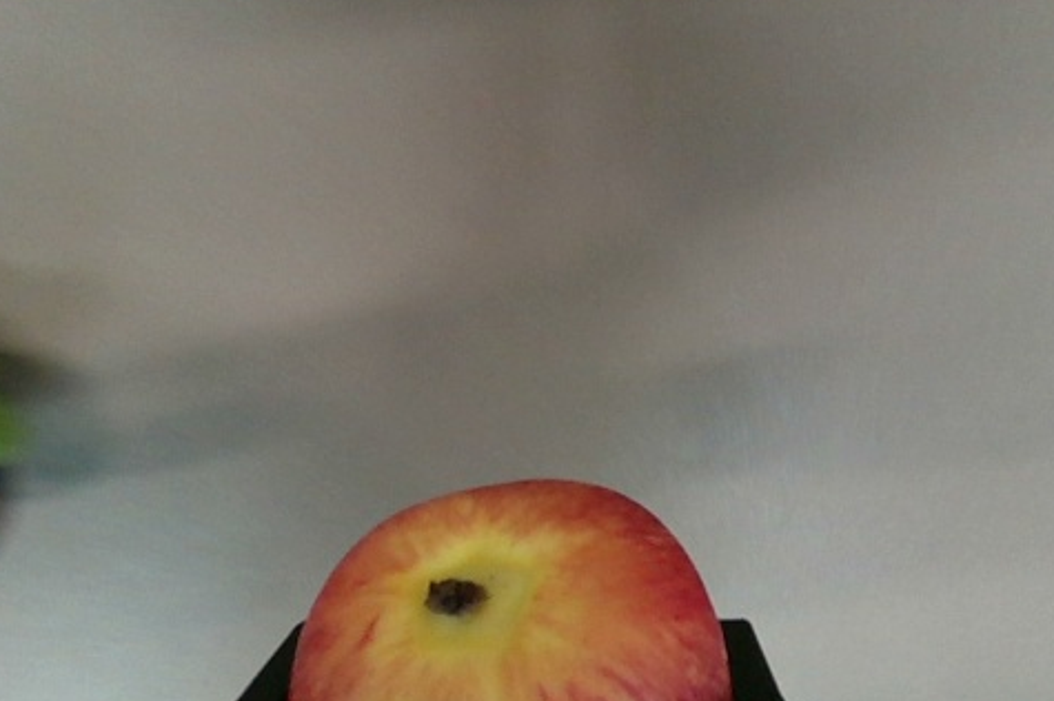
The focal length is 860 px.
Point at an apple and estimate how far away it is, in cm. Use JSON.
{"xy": [511, 671], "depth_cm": 10.3}
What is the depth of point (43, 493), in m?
0.213
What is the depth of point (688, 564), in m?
0.131
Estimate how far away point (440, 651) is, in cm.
10.5
